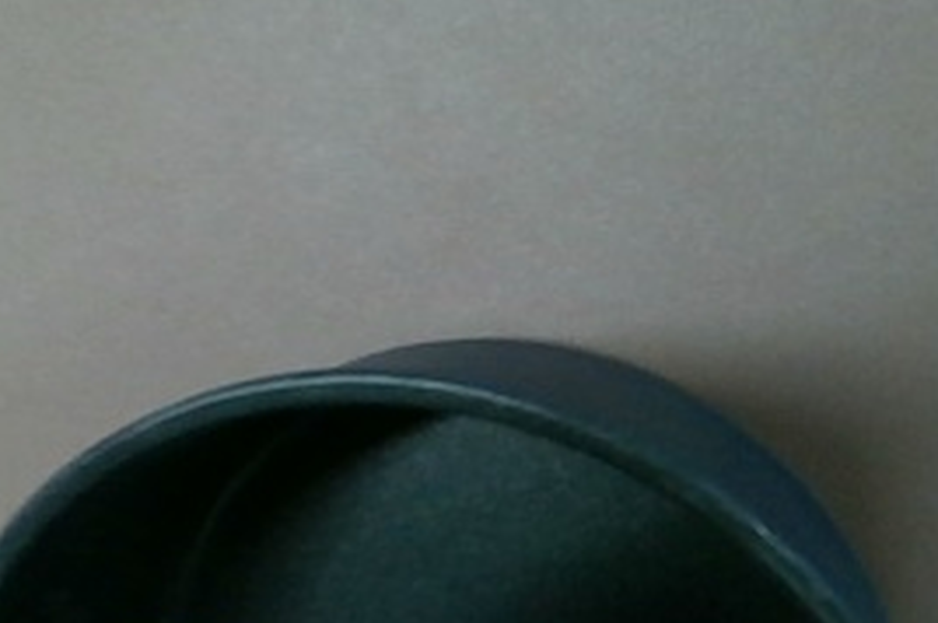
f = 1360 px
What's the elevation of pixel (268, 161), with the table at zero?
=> Approximately 0.0 cm
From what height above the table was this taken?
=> Approximately 26.9 cm
